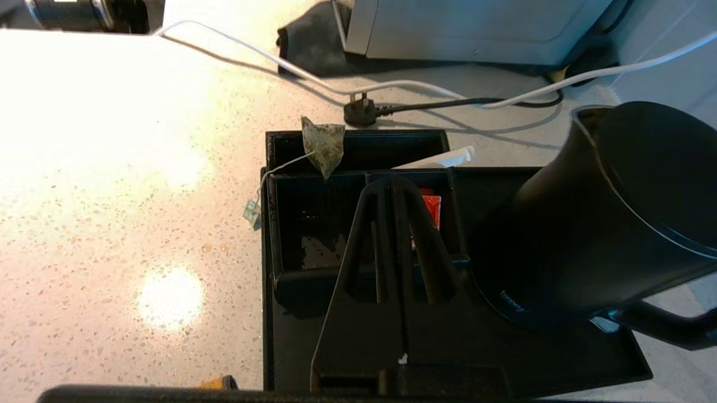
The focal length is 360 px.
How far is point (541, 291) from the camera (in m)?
0.296
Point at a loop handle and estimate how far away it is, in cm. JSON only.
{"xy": [666, 327], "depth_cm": 29.6}
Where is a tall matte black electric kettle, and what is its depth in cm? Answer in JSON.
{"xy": [605, 224], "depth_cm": 22.2}
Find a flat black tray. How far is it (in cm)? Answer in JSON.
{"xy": [560, 358], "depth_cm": 33.9}
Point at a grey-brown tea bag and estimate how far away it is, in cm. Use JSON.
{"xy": [322, 145], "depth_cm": 27.2}
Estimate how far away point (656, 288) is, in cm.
24.1
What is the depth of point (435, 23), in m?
0.449
